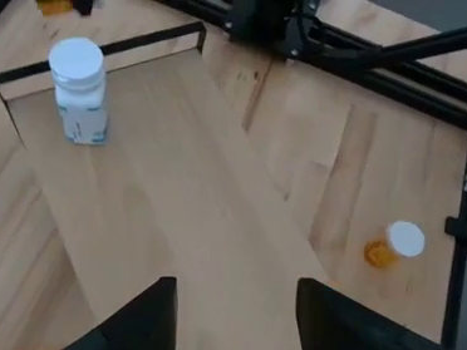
Suppose wrapping paper unrolled sideways across the frame reached the white cap near column 406, row 236 first and the white bottle near column 75, row 55 second. Which edge, right or left, did it start at? Answer: right
Put a dot at the midpoint of the white cap near column 406, row 236 and the white bottle near column 75, row 55: is the white bottle near column 75, row 55 to the dot's right or left? Answer: left
If both were the same real size, which would look smaller in the photo: the white cap near column 406, row 236 or the white bottle near column 75, row 55? Answer: the white cap
